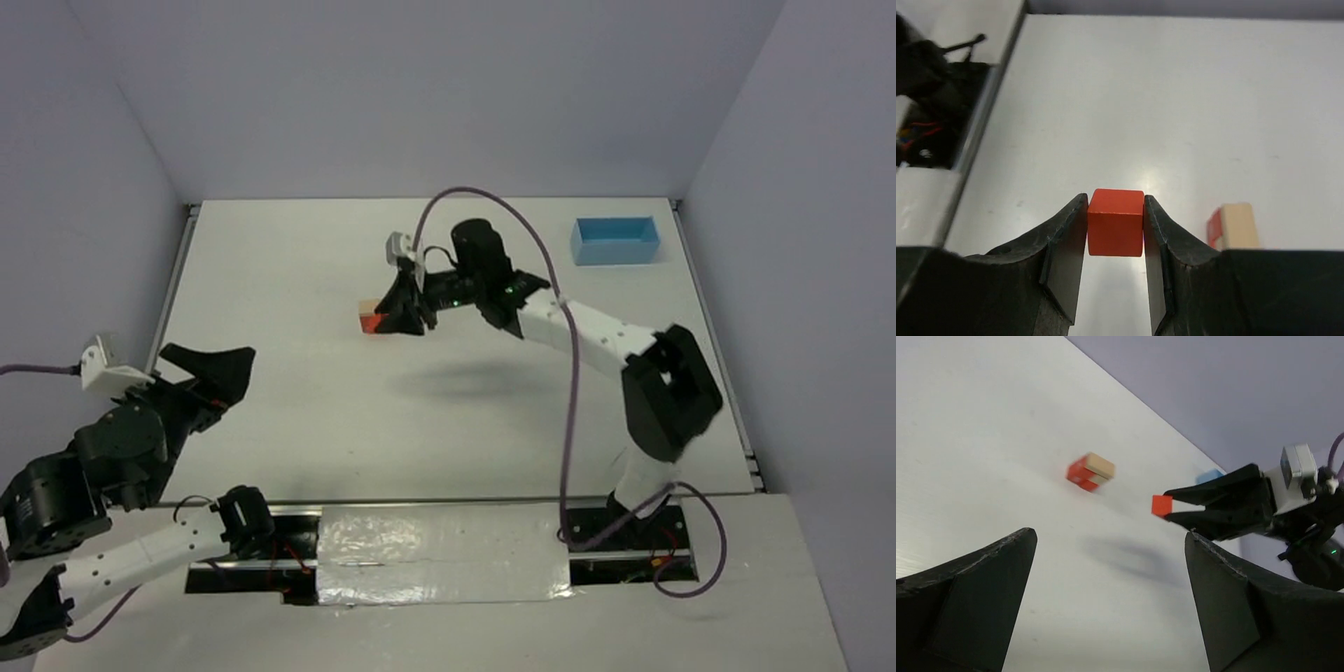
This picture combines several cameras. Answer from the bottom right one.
Guess how far the red cube at <1162, 506> is from the lens. 0.370 meters
The red cube at <1162, 506> — how wide is it in reality? 0.027 meters
